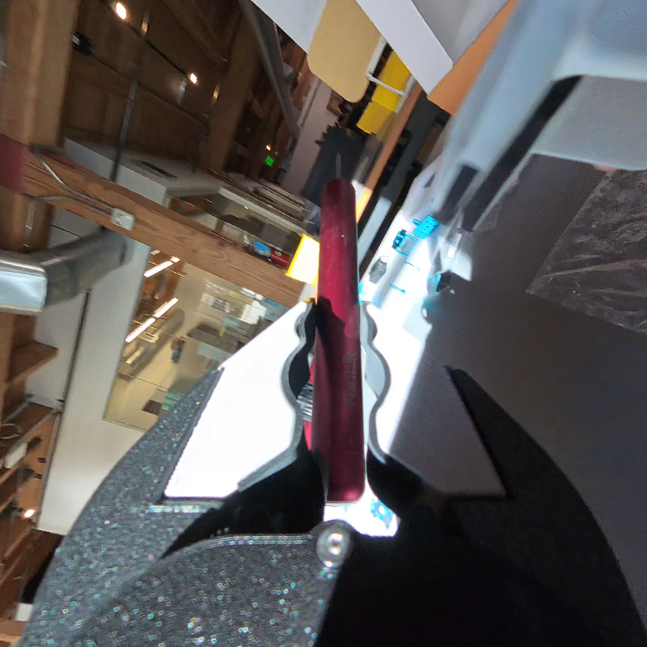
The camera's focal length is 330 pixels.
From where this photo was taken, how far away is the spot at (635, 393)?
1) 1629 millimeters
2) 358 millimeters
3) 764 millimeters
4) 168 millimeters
4
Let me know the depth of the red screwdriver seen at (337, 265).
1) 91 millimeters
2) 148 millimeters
2
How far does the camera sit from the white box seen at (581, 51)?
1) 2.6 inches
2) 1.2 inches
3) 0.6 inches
1
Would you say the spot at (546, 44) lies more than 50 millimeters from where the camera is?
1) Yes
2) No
1
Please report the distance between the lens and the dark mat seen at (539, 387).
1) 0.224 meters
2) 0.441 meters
1
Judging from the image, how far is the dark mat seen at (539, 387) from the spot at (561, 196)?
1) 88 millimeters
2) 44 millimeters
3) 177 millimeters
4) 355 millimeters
3
